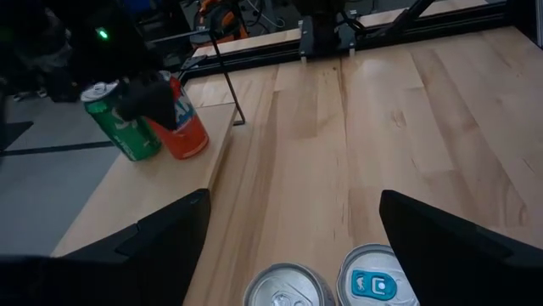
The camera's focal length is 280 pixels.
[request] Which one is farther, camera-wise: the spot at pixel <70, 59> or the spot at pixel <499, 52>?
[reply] The spot at pixel <499, 52> is the more distant one.
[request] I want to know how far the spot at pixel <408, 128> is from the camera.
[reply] I'd say 42.1 centimetres.
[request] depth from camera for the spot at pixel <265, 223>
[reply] The depth is 36.5 centimetres.
